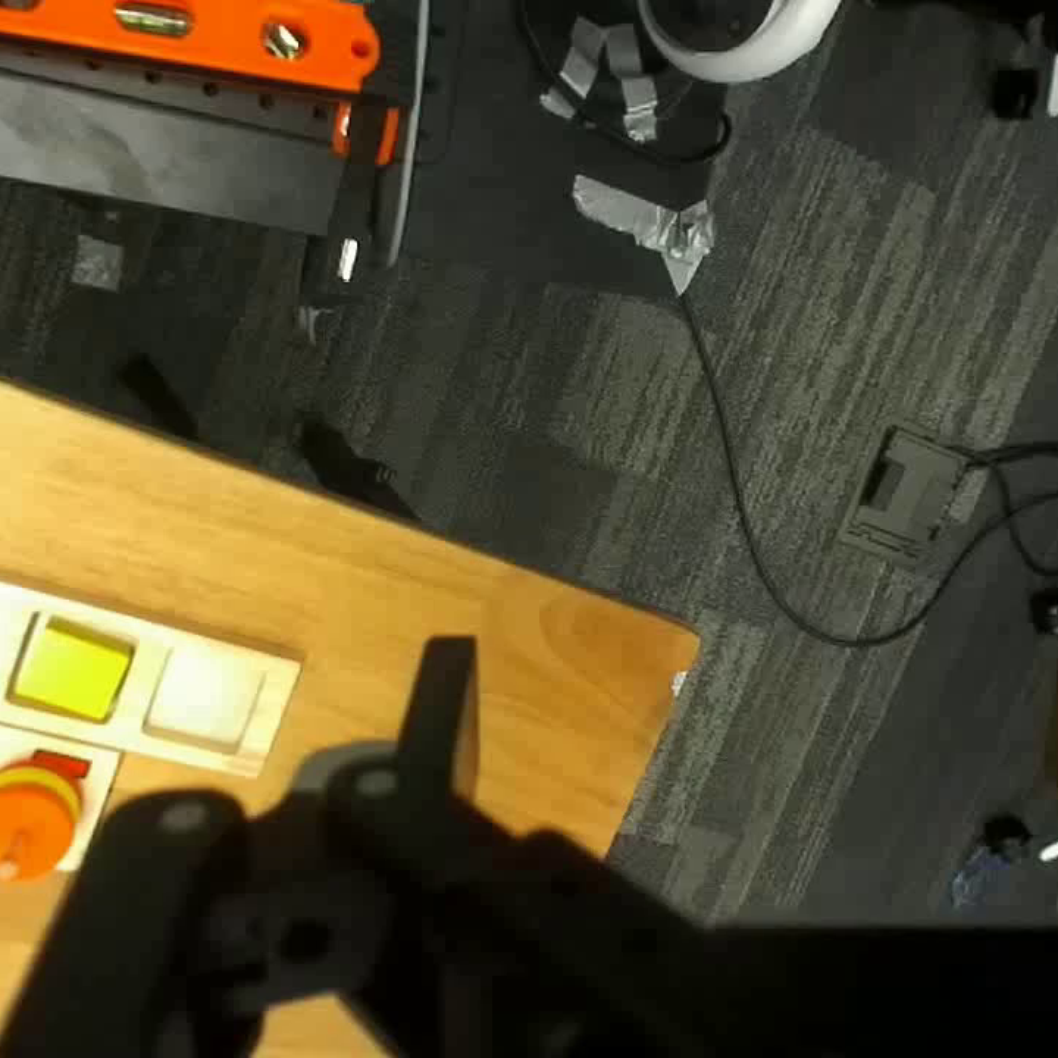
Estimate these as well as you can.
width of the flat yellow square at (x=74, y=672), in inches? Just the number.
1.5
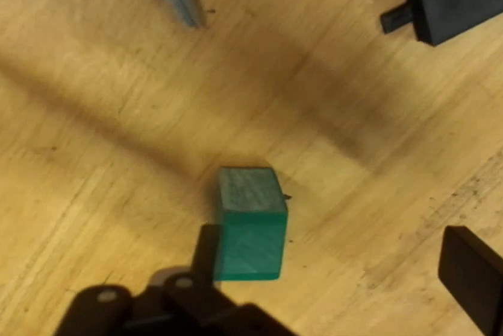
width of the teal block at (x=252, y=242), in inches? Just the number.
1.1
